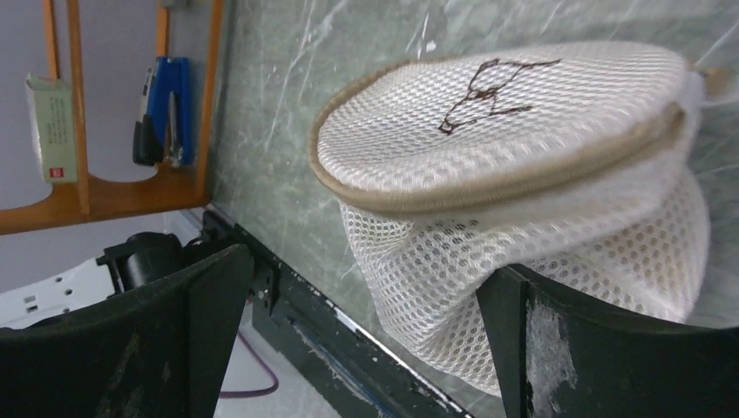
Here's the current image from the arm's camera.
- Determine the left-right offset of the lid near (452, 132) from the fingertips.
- 1.4 inches right
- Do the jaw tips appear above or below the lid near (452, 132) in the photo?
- below
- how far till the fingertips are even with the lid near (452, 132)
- 1.5 inches
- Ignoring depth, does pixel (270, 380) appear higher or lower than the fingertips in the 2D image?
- lower
